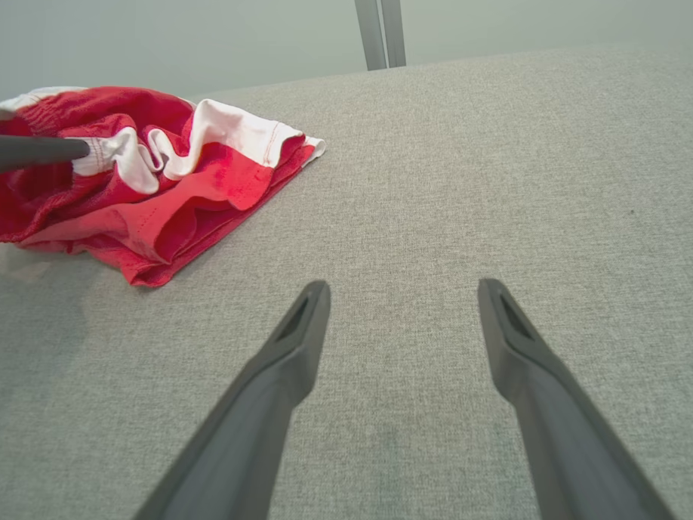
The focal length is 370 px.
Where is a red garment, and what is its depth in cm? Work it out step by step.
Pixel: (187, 165)
Opposite edges: (106, 262), (135, 88)
Span in pixels = √((135 − 106)² + (262 − 88)²) = 176 px
Physical span ≈ 12.2 cm
Distance = focal length × physical span / span in pixels = 370 × 12.2 / 176 = 25.6 cm
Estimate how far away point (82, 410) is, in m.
0.190
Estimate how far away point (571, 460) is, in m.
0.061
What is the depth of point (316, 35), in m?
0.671
